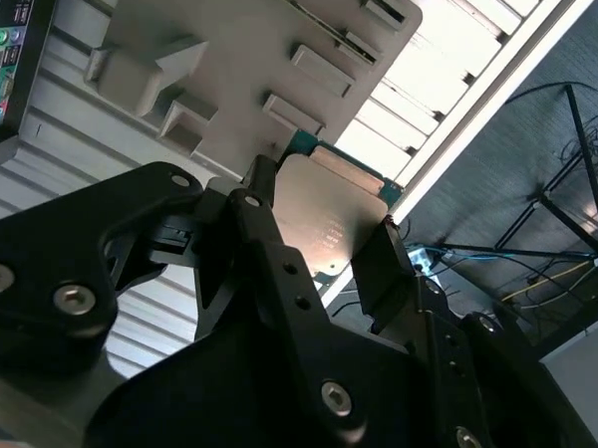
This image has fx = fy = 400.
the spot at pixel (168,381)-to-spot at pixel (495,202) depth gap (inches) = 49.4
distance camera to the spot at pixel (110,130) (inches) = 14.7
camera depth of the spot at pixel (350,120) (inches) = 14.2
the spot at pixel (134,196) distance to camera (inches) = 3.5
the spot at pixel (427,272) to the spot at pixel (350,120) dist (inches) = 44.4
the spot at pixel (540,317) distance to camera (inches) = 61.0
range to the spot at pixel (427,272) (inches) = 54.4
